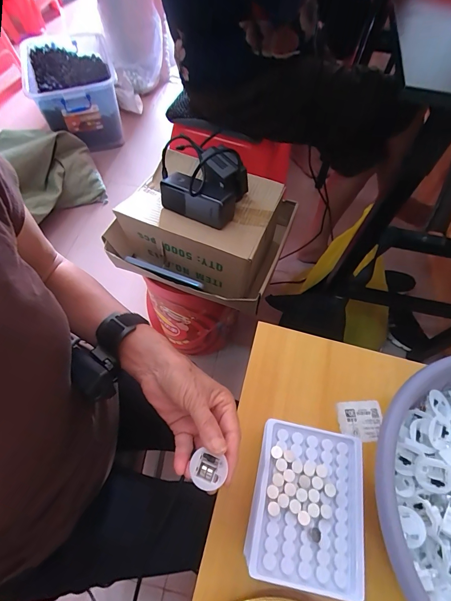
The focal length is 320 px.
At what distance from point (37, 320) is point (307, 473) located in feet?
0.913

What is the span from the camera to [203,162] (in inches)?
21.03

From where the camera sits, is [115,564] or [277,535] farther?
[115,564]

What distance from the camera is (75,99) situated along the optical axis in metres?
1.106

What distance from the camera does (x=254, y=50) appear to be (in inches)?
21.87

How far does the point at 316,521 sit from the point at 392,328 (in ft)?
2.816

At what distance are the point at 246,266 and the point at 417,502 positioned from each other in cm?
36.5

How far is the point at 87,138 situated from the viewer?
123.3 centimetres

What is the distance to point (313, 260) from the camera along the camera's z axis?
1114 millimetres

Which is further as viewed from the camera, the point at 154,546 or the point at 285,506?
the point at 154,546

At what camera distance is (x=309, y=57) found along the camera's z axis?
600 millimetres

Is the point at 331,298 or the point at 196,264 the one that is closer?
the point at 196,264

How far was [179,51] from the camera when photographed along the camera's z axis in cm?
61.1

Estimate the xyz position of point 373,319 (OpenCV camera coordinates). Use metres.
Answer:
(0.398, 0.052, 0.861)

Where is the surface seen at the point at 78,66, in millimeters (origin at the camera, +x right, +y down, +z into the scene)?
(-578, -924, 1265)

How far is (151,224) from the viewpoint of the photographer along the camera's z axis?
550 millimetres

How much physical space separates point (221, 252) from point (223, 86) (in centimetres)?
37.0

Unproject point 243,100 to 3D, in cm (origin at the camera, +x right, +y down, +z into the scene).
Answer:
(3.5, -40.1, 64.2)

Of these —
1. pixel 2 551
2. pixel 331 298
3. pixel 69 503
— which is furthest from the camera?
pixel 331 298

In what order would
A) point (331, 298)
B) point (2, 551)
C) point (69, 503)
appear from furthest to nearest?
point (331, 298), point (69, 503), point (2, 551)

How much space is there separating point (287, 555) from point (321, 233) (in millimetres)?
882

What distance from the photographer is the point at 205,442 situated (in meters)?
0.269

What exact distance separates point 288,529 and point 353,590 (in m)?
0.066
